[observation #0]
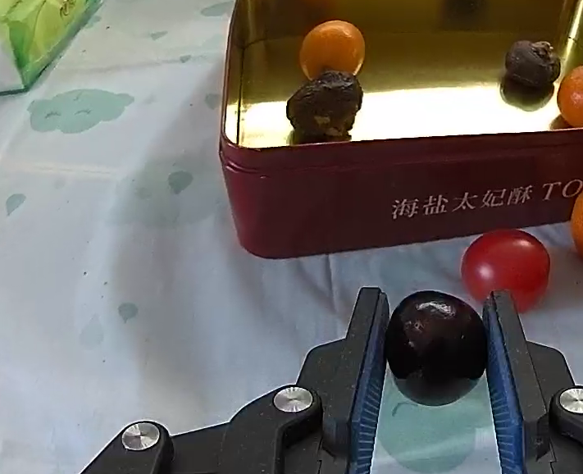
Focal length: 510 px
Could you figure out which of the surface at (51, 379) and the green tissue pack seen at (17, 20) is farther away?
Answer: the green tissue pack seen at (17, 20)
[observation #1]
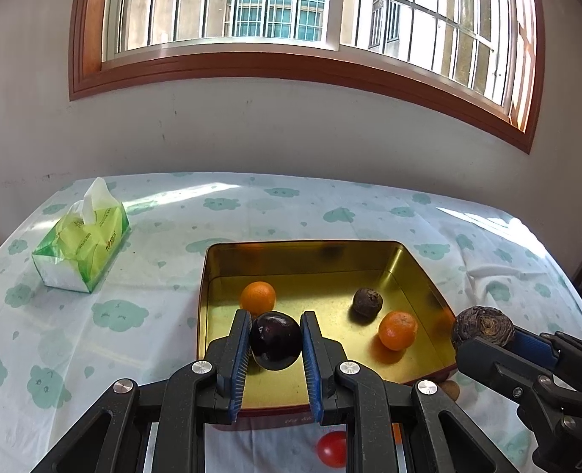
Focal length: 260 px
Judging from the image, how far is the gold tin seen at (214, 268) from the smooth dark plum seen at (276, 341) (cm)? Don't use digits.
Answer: nineteen centimetres
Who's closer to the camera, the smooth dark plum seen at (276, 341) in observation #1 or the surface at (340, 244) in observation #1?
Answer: the smooth dark plum seen at (276, 341) in observation #1
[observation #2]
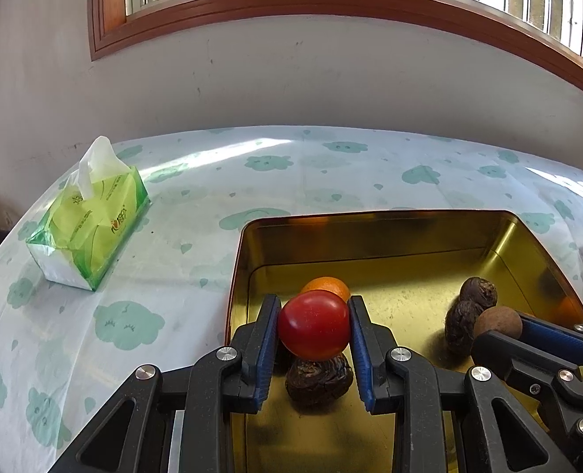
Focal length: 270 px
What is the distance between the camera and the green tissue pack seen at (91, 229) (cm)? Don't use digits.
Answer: nineteen centimetres
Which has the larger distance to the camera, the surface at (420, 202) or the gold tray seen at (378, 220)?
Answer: the surface at (420, 202)
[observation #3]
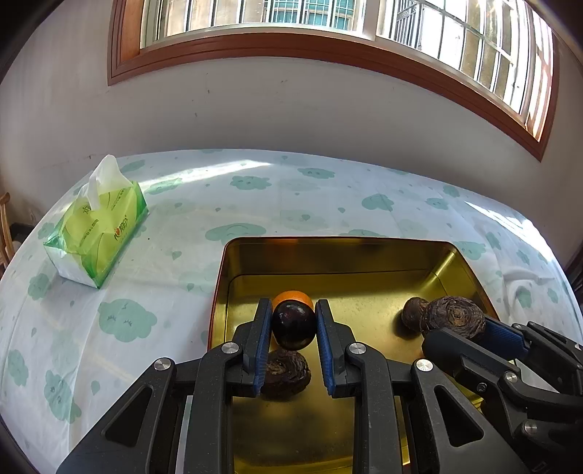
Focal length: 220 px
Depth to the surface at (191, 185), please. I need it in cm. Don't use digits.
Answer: thirty-two centimetres
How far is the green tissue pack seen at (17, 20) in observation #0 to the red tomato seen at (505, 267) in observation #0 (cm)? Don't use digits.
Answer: thirty-one centimetres
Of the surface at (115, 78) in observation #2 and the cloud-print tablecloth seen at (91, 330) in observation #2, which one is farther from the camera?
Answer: the surface at (115, 78) in observation #2
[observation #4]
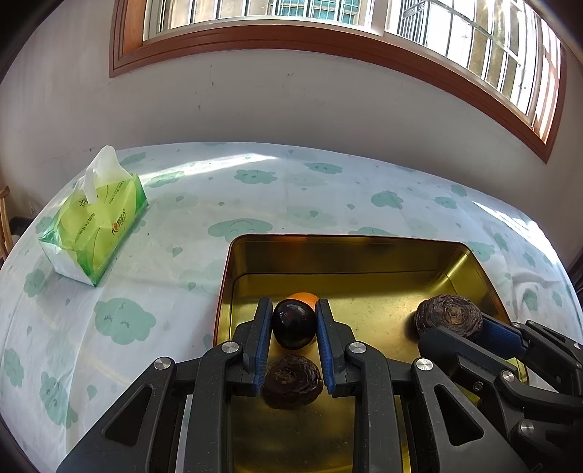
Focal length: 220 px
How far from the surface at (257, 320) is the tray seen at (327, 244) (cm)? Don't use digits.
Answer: ten centimetres
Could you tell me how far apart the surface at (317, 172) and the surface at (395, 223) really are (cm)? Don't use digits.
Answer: fifteen centimetres
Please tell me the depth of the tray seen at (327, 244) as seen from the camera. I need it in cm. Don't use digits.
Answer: eighteen centimetres
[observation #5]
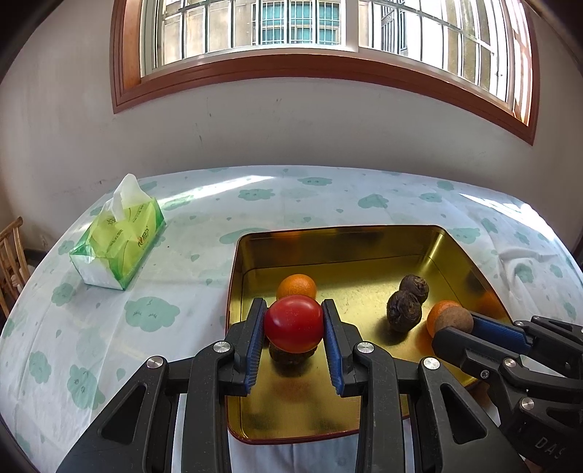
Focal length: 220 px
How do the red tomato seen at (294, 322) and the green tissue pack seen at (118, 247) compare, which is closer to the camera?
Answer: the red tomato
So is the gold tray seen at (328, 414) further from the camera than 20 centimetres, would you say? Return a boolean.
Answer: false
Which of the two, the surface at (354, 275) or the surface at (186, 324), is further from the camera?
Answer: the surface at (354, 275)
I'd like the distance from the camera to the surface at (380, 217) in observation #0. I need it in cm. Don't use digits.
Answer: eighteen centimetres
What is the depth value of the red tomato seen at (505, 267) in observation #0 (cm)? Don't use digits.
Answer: fifteen centimetres
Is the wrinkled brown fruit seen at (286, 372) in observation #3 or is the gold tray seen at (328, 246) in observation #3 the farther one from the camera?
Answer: the gold tray
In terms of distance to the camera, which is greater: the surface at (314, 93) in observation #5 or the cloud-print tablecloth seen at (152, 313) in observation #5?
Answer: the surface at (314, 93) in observation #5
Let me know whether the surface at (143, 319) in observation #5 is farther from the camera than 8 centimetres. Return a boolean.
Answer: true
